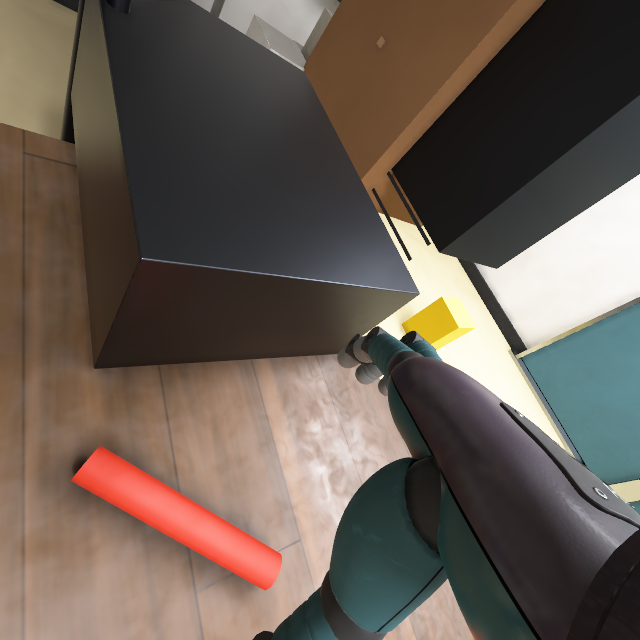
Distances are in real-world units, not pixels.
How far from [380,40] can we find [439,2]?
0.885 ft

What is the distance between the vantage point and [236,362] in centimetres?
50.9

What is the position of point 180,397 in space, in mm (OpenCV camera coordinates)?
(-171, 95, 435)

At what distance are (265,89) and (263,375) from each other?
452mm

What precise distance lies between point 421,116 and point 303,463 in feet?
4.557

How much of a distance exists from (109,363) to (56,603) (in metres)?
0.211

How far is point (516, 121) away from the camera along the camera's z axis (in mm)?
1190

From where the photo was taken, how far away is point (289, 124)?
552mm

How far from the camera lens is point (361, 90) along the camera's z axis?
1581 millimetres

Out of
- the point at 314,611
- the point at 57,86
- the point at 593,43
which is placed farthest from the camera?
the point at 57,86

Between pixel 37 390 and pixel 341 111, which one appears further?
pixel 341 111

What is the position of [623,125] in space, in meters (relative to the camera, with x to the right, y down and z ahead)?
(0.904, -0.579, 1.055)

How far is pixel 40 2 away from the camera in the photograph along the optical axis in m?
1.874

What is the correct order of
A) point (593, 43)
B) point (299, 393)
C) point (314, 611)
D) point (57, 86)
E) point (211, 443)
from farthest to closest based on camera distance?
point (57, 86)
point (593, 43)
point (299, 393)
point (211, 443)
point (314, 611)

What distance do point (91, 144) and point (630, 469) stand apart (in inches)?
143.12

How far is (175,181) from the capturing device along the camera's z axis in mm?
332

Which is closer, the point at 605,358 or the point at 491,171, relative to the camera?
the point at 491,171

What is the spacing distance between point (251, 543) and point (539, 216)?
5.046 feet

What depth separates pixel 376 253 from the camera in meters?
0.501

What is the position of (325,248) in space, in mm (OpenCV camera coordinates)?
(7, -86, 428)

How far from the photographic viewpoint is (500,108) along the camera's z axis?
4.033 feet

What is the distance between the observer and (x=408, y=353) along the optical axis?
0.141 meters

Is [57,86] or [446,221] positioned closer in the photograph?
[446,221]
